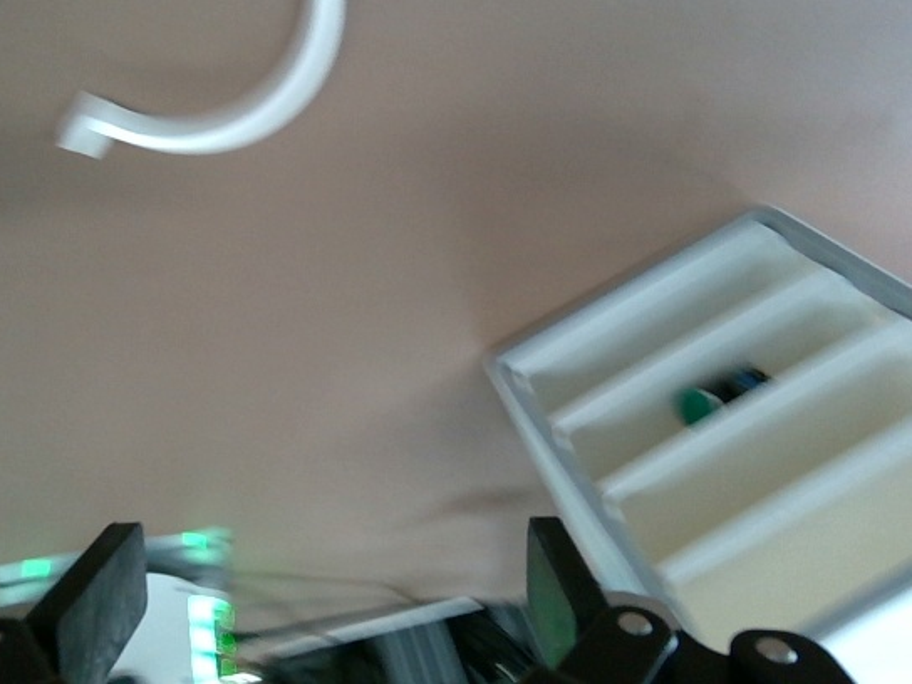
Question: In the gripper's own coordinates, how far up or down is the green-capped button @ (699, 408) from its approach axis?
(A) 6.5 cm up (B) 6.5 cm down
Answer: (B)

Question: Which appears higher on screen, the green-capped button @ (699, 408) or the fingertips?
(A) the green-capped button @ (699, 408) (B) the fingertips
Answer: (A)

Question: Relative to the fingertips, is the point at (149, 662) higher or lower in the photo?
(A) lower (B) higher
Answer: (A)

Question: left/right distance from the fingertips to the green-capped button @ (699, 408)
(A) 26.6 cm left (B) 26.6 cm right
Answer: (B)

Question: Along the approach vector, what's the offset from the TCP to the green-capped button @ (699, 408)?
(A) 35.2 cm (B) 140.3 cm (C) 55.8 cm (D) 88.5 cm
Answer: (A)

